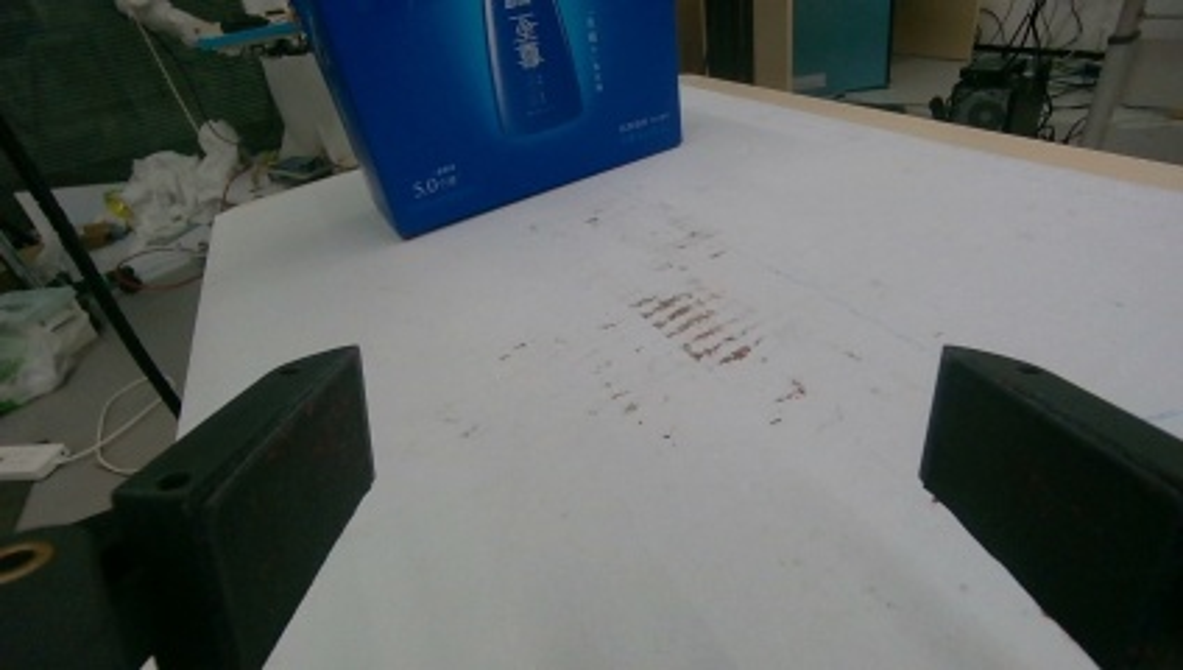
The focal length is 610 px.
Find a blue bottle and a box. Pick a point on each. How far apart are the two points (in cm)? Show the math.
Blue bottle: at (531, 62), depth ~ 41.9 cm
Box: at (503, 96), depth ~ 42.1 cm
Gap across the image ~ 3.0 cm
Depth gap = 42.1 - 41.9 = 0.2 cm
Distance = sqrt(gap across the image**2 + depth gap**2) = sqrt(3.0**2 + 0.2**2) = 3.0 cm
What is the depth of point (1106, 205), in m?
0.322
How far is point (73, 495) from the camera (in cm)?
132.2
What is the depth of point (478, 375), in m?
0.286
